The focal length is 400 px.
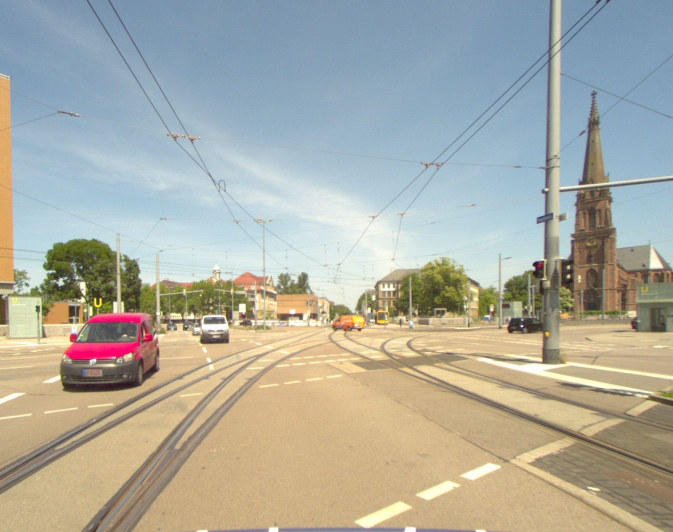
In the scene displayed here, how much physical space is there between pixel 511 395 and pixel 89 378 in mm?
9017

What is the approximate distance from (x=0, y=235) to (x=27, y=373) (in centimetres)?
5818

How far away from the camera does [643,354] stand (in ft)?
63.5

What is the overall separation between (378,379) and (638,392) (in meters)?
5.24

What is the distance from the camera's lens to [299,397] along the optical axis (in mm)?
8244

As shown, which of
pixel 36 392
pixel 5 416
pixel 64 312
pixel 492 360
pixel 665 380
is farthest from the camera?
pixel 64 312

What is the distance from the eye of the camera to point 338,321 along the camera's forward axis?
2122 inches

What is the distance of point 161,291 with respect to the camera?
5962 centimetres

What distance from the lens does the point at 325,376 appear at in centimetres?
1133

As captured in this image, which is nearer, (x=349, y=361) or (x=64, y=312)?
(x=349, y=361)

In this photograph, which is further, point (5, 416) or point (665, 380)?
point (665, 380)

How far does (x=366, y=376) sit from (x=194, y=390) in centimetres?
475

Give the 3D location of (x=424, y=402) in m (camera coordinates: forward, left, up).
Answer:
(7.85, -1.63, -2.64)

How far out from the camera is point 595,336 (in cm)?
3281

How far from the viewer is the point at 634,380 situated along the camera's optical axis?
10707mm

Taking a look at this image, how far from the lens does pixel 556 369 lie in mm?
12665

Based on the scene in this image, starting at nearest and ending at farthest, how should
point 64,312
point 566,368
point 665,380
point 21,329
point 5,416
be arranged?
point 5,416, point 665,380, point 566,368, point 21,329, point 64,312

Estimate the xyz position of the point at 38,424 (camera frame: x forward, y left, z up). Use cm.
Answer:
(580, 501, -261)

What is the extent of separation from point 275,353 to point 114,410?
1218 centimetres

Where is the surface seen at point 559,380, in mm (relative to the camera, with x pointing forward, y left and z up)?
(10637, -5333, -2883)

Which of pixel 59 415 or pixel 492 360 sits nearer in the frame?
pixel 59 415

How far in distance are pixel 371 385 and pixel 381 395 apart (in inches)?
40.3

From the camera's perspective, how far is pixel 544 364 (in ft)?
43.1
